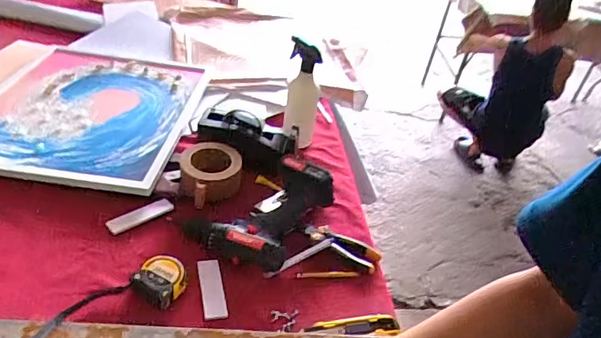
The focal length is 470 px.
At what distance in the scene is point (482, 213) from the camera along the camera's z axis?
2270mm

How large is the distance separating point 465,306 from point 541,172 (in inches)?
97.69

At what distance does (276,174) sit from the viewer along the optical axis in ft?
3.09

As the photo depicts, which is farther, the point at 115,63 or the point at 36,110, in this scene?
the point at 115,63

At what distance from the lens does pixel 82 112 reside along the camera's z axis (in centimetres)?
100.5

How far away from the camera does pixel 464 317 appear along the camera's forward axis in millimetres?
472

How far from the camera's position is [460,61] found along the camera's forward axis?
8.919 feet

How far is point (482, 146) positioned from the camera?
260.9 cm

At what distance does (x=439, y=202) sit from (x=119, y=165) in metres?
1.73

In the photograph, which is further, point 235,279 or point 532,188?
point 532,188

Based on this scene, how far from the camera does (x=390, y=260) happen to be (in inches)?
75.25

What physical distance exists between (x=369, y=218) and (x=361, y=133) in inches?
28.77

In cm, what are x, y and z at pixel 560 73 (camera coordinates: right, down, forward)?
(137.1, -50.1, 250.3)

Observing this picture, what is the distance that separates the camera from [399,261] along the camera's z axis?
6.284 feet

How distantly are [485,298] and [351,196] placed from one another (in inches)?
19.94

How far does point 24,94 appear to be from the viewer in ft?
3.28

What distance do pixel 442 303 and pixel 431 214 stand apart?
0.52 m

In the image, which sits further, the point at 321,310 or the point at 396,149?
the point at 396,149

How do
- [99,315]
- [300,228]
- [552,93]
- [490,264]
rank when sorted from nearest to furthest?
[99,315] → [300,228] → [490,264] → [552,93]

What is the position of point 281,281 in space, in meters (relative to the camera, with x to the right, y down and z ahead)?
(-0.030, 0.179, 0.756)

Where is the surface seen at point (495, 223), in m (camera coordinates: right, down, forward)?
(0.907, 0.253, 2.214)

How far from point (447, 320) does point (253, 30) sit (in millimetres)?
1418

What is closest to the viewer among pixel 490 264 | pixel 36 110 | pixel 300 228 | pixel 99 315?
pixel 99 315
